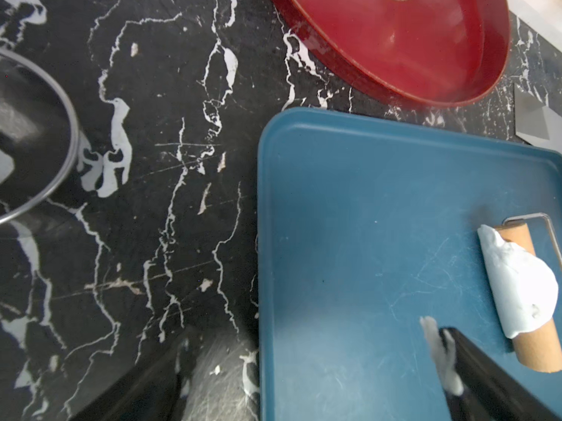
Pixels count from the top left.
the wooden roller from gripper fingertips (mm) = 212
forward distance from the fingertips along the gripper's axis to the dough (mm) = 91
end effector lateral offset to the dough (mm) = right by 160
